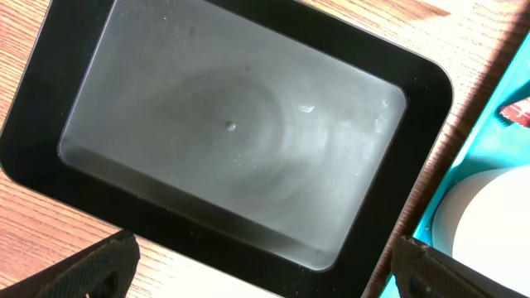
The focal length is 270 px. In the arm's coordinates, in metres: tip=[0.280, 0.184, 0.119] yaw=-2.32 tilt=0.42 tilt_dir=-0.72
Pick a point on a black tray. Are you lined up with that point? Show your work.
Black tray: pixel (194, 224)
Where the gripper would land: (266, 184)
Offset right in the image ≈ -0.060 m
Offset up in the image ≈ -0.034 m
Image right, in the arm's axes = (cos(yaw), sin(yaw)) = (cos(-2.32), sin(-2.32)) = (-0.681, -0.732)
Image up, in the arm's axes = (-sin(yaw), cos(yaw)) = (0.732, -0.681)
Move = offset right * image right + offset up * image up = -0.060 * (-0.681, -0.732) + (-0.034) * (0.732, -0.681) = (0.016, 0.067) m
Target = tip + move = (0.280, 0.184) + (0.016, 0.067) = (0.296, 0.251) m
Length of the move = sqrt(0.016^2 + 0.067^2) = 0.069 m
Lined up (within 0.02 m)? 0.069 >= 0.02, so no
